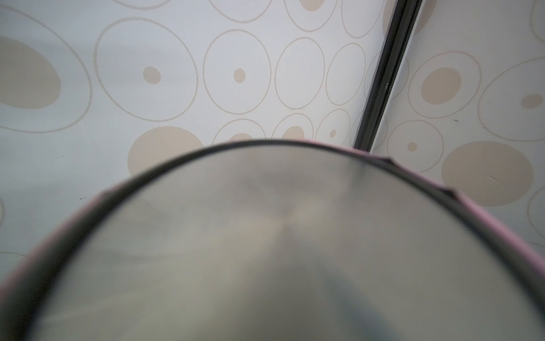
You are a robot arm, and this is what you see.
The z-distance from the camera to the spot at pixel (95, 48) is 191 mm.
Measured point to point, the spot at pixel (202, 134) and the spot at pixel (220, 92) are 63 mm apart.
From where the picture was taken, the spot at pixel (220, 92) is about 268 mm away.
